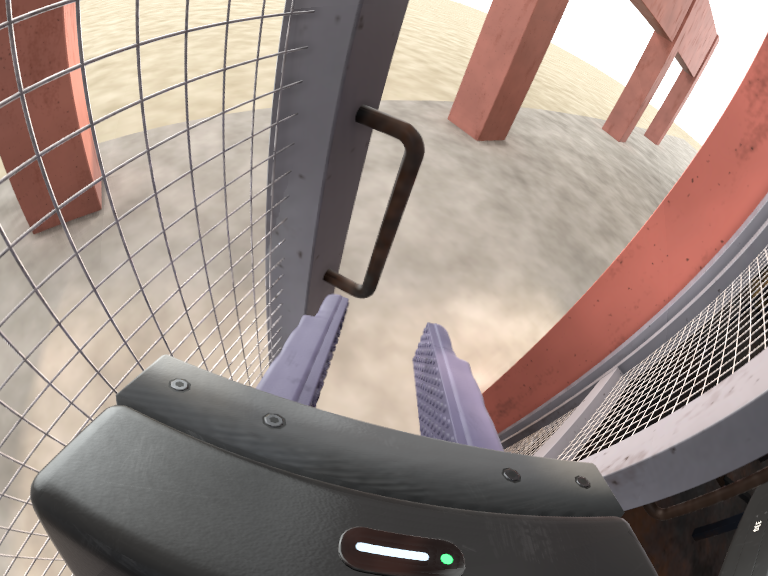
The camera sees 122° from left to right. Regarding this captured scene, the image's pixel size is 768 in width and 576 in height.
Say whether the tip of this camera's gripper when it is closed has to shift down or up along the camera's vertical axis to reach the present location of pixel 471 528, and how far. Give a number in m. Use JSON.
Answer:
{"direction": "down", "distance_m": 0.018}

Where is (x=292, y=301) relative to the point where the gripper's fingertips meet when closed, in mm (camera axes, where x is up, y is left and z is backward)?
(10, 79, -124)

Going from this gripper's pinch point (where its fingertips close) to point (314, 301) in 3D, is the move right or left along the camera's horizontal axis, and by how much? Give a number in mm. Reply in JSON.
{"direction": "left", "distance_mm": 61}

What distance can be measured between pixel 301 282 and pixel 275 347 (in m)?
0.135

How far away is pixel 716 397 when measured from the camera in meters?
0.175

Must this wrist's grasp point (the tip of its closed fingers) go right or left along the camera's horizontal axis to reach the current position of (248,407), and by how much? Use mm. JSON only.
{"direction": "left", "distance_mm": 25}

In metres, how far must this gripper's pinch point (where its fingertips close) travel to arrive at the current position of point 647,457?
0.228

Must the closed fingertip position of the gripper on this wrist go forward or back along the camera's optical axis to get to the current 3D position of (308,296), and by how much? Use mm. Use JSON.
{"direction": "forward", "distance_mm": 111}

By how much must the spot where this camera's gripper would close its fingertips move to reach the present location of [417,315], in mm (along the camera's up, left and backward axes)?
(-91, -139, -1295)

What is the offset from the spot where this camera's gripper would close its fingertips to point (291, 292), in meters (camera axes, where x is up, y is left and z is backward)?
(0.018, 0.077, -0.115)

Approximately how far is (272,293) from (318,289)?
0.142 feet

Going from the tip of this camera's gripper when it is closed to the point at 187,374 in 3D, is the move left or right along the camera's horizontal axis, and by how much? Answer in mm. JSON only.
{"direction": "left", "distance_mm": 40}

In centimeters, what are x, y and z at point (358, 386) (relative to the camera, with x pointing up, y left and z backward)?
(-34.0, 8.8, -121.6)

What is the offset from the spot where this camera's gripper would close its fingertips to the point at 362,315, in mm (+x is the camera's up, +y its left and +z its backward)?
(-86, 83, -1228)

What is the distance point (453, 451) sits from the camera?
2.79 inches

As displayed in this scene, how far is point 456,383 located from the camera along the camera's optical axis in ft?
0.407

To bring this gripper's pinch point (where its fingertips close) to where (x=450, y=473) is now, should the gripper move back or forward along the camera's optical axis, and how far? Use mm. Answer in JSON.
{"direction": "back", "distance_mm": 121}

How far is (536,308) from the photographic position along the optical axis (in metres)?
1.688

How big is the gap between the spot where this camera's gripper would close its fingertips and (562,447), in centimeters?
48.1

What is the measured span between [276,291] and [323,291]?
0.146 ft
